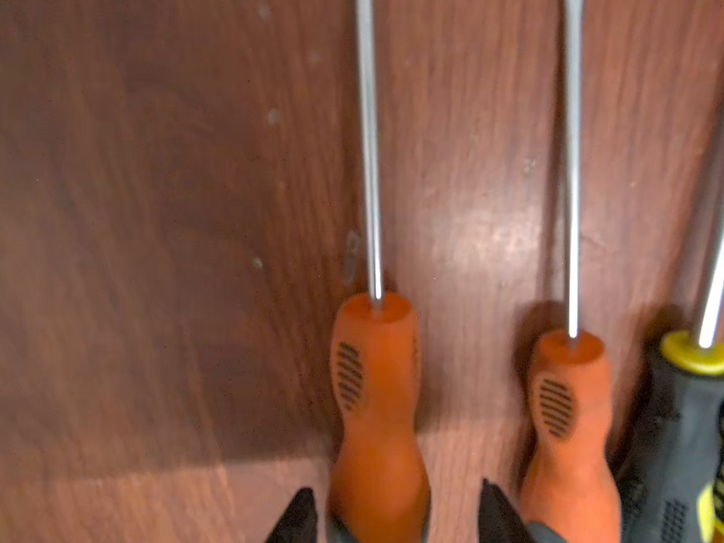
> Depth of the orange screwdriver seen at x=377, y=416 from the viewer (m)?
0.086 metres.
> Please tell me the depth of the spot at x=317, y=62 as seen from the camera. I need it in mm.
70 millimetres.
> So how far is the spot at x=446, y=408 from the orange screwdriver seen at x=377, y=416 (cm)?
3.1 centimetres.
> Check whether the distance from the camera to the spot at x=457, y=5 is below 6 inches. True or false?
True.
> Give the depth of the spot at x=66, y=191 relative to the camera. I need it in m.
0.079 metres.
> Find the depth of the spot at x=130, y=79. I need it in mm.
71 millimetres.
